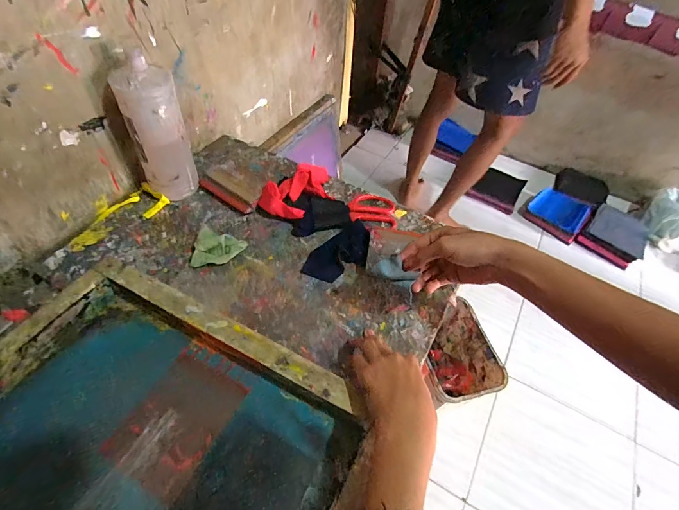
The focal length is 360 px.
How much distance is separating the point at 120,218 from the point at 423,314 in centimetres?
52.3

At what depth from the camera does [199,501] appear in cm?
37.5

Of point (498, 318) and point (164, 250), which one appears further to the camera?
point (498, 318)

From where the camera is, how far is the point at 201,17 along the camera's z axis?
2.052 feet

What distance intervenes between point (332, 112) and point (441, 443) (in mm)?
1022

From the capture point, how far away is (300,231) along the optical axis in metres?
0.623

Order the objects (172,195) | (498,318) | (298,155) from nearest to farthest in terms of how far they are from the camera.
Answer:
1. (172,195)
2. (298,155)
3. (498,318)

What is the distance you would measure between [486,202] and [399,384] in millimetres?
1458

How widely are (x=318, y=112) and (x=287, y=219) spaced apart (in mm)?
549

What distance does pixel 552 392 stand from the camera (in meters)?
1.178

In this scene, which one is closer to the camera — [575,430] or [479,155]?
[575,430]

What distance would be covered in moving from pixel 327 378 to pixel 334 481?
106 mm

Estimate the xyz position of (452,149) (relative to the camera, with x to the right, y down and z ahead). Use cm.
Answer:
(53.6, -49.6, 171.2)

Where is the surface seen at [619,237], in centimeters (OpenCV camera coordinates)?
(122.5, -7.7, 158.2)

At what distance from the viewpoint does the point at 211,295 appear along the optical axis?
526 millimetres

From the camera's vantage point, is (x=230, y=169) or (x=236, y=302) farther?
(x=230, y=169)

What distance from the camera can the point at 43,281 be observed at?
0.533 metres

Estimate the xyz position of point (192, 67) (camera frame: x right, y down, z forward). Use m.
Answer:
(-0.263, -0.335, 0.648)

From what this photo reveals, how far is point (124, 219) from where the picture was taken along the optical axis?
0.610 meters

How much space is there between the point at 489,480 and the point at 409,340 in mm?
770

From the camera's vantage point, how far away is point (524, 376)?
1.219 m

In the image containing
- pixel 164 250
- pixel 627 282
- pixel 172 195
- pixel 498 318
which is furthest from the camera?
pixel 627 282

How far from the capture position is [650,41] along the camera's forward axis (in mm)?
1342
